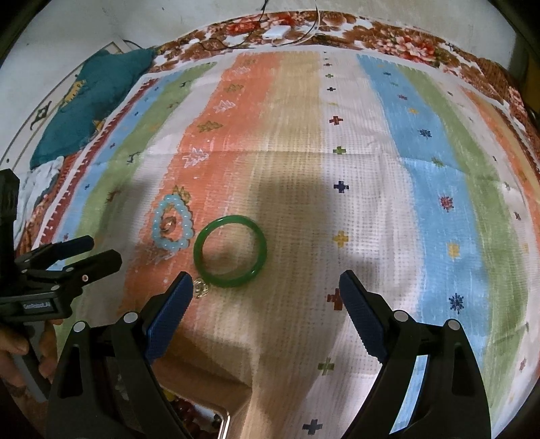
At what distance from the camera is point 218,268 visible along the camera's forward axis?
189mm

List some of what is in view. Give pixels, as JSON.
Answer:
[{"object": "bangle", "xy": [230, 251]}, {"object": "bracelet", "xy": [172, 228]}, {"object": "floral bedding", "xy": [405, 40]}, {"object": "teal cushion", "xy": [90, 101]}]

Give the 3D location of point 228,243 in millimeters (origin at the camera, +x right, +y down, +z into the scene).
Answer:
(-40, 21, 200)

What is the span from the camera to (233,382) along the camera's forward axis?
0.137 meters

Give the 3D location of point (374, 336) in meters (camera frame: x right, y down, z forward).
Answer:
(0.043, 0.047, 0.068)

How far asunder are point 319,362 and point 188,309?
4.98 inches

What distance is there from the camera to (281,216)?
0.204m

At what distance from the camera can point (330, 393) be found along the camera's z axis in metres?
0.117

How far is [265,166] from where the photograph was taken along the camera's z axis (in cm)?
23.7

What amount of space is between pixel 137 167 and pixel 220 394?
1.083ft

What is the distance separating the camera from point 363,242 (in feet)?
0.583

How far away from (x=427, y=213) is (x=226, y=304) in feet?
0.738

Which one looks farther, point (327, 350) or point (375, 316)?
point (327, 350)

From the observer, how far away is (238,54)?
0.442m

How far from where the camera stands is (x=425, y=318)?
0.133 meters

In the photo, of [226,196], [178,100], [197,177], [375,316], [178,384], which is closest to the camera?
[375,316]

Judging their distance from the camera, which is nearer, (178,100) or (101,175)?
(101,175)

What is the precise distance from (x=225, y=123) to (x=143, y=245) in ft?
0.697
